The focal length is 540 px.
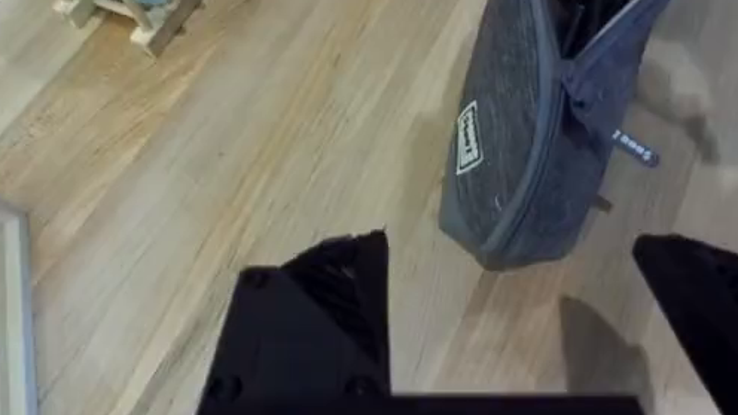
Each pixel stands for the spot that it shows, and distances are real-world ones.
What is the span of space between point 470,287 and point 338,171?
0.352 ft

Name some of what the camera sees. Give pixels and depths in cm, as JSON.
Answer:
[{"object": "bag", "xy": [543, 95], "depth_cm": 24.1}]

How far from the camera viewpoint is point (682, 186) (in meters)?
0.318

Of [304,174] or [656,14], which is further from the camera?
[304,174]

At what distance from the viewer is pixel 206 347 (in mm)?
298

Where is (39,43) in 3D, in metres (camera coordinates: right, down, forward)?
(-0.234, -0.116, 0.393)

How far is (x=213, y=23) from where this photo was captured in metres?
0.392

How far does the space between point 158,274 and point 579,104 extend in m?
0.245

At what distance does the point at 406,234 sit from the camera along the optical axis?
31.7cm

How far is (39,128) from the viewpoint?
0.364 meters

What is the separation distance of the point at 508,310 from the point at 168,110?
0.250m

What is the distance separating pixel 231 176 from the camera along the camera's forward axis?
340mm

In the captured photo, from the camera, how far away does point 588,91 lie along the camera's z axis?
247 mm

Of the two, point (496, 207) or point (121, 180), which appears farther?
point (121, 180)

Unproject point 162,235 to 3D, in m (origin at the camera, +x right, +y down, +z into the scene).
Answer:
(-0.122, 0.017, 0.326)

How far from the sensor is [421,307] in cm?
29.9

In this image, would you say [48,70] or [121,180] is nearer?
[121,180]

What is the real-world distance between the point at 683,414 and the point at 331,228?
0.690 feet
